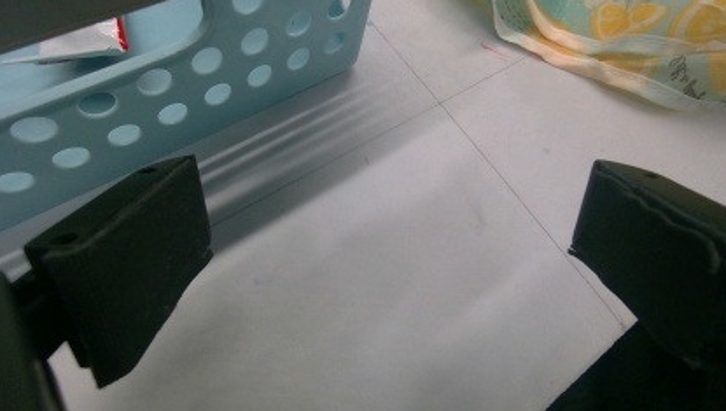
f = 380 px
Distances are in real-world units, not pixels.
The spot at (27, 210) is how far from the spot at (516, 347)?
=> 0.159 m
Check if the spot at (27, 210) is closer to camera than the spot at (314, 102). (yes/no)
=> yes
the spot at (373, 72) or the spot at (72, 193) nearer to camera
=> the spot at (72, 193)
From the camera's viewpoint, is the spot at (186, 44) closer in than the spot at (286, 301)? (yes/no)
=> yes
